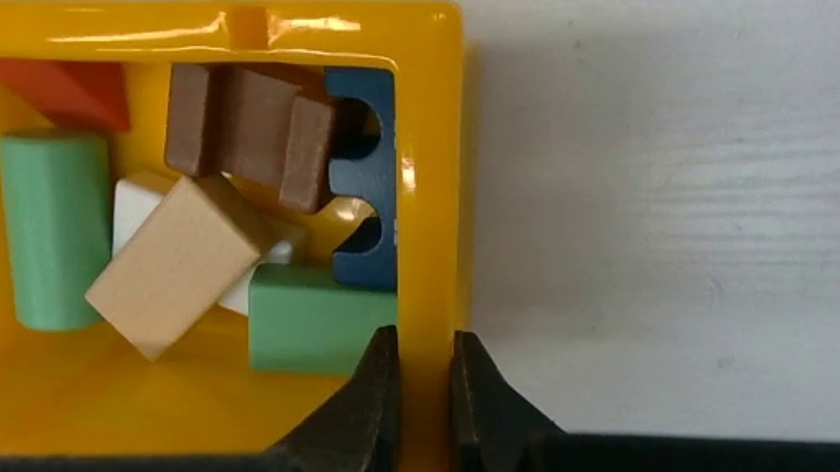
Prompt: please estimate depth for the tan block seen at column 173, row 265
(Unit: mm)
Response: 188 millimetres

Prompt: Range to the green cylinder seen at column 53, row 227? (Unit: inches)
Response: 7.4 inches

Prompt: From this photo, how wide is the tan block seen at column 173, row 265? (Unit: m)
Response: 0.029 metres

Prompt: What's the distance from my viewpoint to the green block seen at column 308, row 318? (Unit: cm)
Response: 18.6 centimetres

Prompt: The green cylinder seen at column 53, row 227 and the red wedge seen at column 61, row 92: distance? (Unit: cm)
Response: 3.9 centimetres

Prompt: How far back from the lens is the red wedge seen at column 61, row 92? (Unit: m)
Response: 0.181 metres

